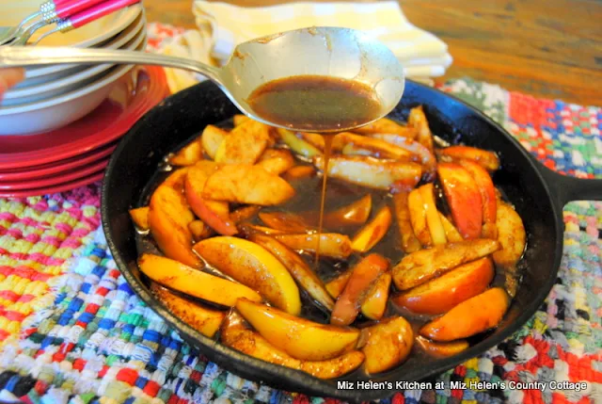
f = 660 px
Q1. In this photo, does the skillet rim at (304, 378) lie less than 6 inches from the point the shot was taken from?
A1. No

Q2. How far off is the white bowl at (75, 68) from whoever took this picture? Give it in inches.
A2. Roughly 17.1 inches

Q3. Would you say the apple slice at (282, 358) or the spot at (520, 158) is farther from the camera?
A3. The spot at (520, 158)

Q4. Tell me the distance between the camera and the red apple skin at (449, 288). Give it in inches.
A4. Roughly 15.6 inches

